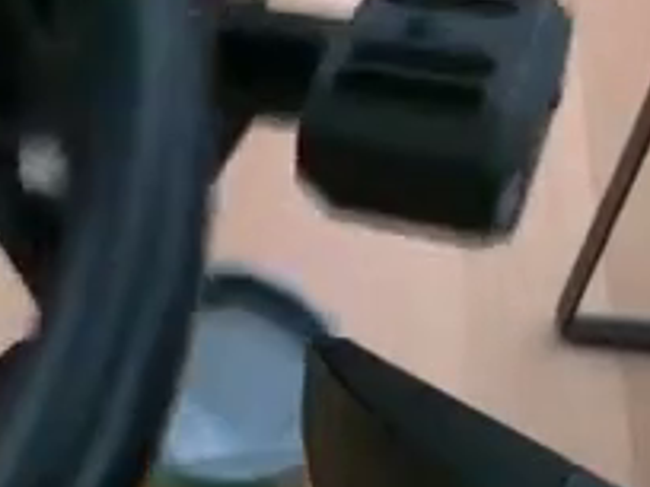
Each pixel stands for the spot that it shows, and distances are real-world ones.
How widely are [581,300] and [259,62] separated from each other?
8.81 inches

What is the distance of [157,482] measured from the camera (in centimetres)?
24.8

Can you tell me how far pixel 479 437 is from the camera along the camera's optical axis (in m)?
0.085

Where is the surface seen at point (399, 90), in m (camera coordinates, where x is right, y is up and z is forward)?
(0.010, 0.024, 0.163)

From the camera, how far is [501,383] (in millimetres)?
350

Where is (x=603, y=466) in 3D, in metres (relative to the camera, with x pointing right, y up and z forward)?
(0.081, -0.067, 0.338)

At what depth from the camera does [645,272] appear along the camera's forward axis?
0.382 metres

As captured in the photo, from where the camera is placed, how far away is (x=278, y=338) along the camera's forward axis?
0.867 feet

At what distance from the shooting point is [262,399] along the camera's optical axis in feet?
0.846

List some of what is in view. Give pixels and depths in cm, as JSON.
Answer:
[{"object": "held can", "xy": [211, 447], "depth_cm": 24.8}]

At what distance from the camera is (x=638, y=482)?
336 millimetres

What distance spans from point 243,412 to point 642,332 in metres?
0.162

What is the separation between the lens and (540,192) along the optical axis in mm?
397
